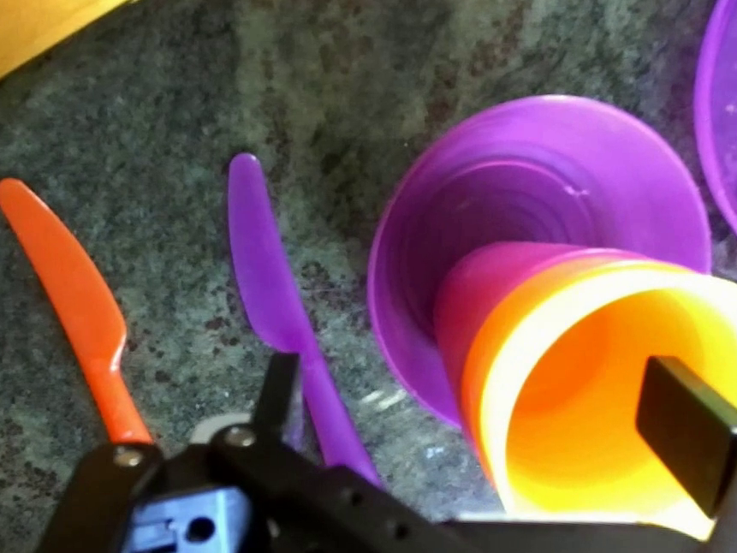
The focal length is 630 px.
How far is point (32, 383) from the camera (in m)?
0.253
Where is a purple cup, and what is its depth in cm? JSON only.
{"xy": [553, 172], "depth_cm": 24.7}
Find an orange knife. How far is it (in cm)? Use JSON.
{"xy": [85, 305], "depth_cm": 24.6}
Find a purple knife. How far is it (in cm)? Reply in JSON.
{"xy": [275, 311], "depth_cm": 25.3}
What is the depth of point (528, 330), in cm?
15.0
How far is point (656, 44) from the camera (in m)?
0.246
